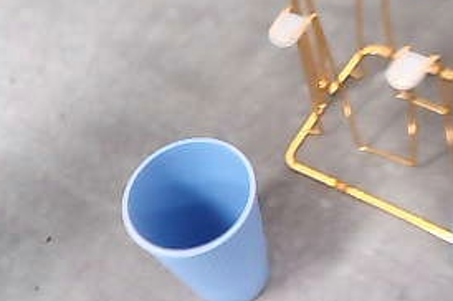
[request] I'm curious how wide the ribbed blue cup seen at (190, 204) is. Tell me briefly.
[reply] Width-wise, the ribbed blue cup seen at (190, 204) comes in at 0.079 m.
